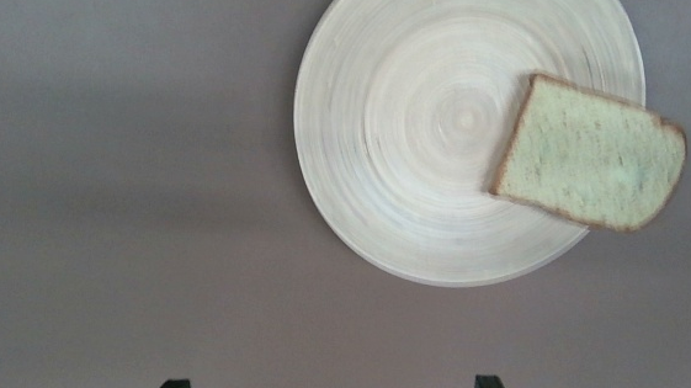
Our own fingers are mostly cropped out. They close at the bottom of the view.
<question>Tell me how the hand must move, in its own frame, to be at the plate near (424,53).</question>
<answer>Right: 6.0 centimeters; up: 17.2 centimeters; forward: 26.5 centimeters.</answer>
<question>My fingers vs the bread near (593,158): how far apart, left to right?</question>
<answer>Right: 20.5 centimeters.</answer>
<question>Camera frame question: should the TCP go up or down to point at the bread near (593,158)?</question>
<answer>Up.</answer>
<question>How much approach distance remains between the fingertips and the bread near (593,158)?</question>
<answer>25.3 centimeters.</answer>
